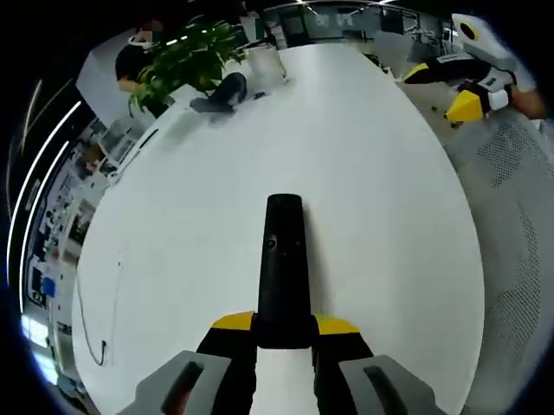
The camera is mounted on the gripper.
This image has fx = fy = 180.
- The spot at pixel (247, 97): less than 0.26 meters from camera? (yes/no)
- No.
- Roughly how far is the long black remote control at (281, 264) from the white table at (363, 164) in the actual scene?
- 0.171 meters.
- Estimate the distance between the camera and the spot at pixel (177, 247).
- 0.232 meters.
